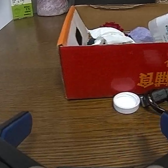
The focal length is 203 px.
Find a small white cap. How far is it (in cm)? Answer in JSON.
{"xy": [126, 102], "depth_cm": 22.6}
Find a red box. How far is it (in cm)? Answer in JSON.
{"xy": [166, 68], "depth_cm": 22.9}
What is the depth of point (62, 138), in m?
0.196
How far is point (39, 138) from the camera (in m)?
0.196
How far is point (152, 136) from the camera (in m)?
0.190
